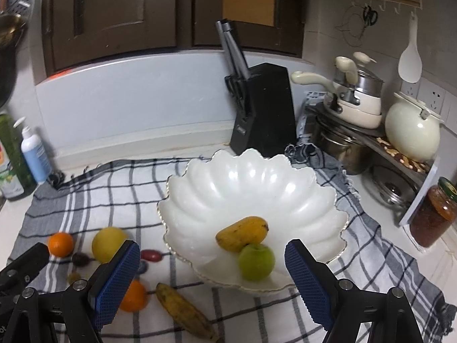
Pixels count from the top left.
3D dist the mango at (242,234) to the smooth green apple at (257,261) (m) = 0.05
